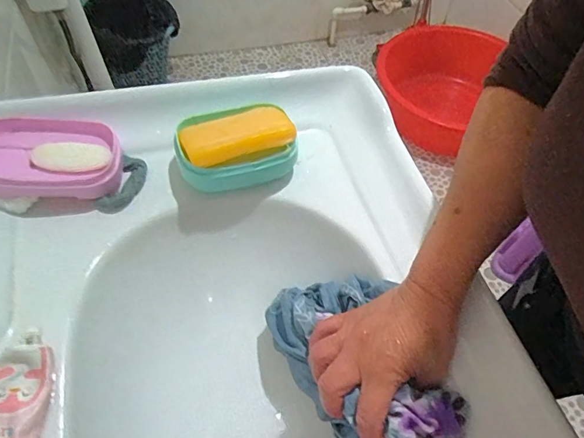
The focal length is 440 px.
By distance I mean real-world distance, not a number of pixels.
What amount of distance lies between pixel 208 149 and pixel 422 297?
228 mm

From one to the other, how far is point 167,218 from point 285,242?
0.419ft

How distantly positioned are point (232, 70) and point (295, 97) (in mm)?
1267

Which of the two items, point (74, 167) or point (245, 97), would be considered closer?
point (74, 167)

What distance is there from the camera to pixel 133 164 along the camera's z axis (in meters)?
0.452

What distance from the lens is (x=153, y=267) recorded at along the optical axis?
1.428 ft

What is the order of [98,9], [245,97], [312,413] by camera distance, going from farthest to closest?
1. [98,9]
2. [245,97]
3. [312,413]

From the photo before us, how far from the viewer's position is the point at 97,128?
44.3 cm

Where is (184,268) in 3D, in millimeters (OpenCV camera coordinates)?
(-110, 51, 451)

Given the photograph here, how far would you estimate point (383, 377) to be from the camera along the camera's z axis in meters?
0.327

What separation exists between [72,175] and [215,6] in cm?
132.5

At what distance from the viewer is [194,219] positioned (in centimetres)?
44.9

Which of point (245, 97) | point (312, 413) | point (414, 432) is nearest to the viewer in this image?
point (414, 432)

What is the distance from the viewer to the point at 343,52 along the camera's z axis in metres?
1.756

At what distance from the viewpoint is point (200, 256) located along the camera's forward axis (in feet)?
1.501

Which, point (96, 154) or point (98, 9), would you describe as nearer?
point (96, 154)

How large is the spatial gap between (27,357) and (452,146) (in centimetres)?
134.1

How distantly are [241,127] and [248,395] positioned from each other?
0.897ft

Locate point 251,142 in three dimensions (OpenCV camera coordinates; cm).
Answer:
(-3.8, -7.2, 41.5)

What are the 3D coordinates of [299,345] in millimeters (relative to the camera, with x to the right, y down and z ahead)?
(7, 118, 405)

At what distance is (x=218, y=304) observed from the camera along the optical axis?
0.464 meters

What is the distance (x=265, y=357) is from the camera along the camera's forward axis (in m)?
0.467
